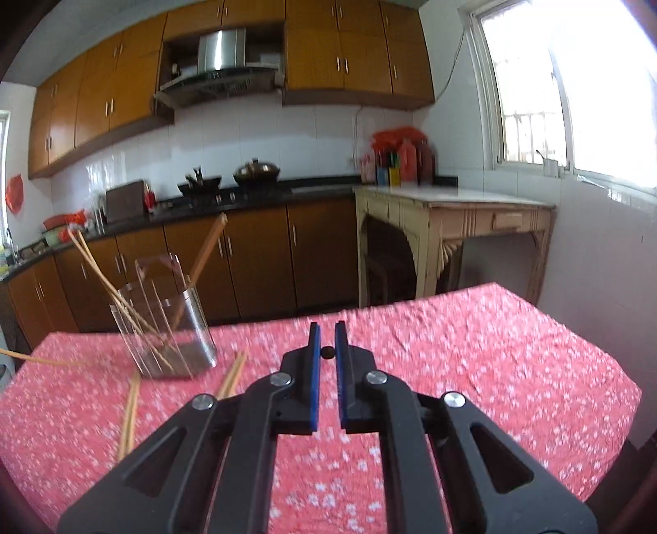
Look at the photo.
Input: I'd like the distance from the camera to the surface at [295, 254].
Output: Approx. 147.7 cm
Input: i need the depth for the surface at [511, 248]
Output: Approx. 118.8 cm
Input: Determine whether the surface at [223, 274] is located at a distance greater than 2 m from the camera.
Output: No
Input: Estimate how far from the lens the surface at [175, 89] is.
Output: Approx. 106.7 cm
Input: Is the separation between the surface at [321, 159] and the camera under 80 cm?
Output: No
